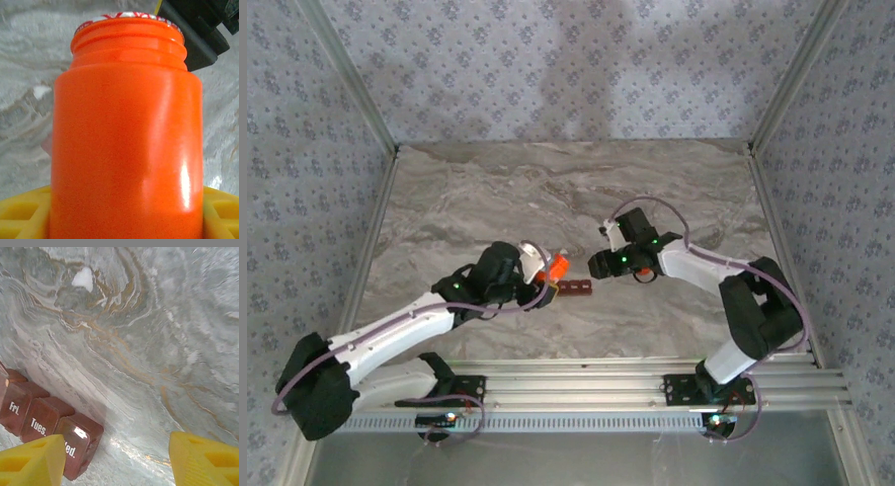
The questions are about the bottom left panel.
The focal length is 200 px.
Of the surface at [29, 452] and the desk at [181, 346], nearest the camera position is the surface at [29, 452].
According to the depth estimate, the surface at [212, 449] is 7.2 centimeters from the camera.
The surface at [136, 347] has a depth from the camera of 14.3 centimeters.
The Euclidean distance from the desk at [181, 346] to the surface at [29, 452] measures 10.5 centimeters.
